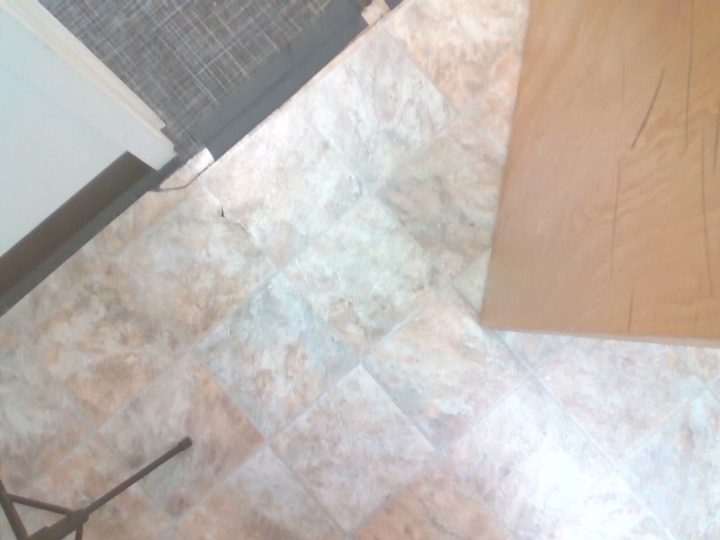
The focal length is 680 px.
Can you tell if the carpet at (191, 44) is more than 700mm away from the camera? Yes
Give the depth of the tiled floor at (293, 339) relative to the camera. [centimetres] 104.8cm
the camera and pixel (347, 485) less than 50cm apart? No
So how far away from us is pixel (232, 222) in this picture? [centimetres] 105.5cm
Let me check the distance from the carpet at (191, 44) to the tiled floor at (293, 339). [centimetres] 48.2cm
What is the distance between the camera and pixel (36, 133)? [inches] 31.5in
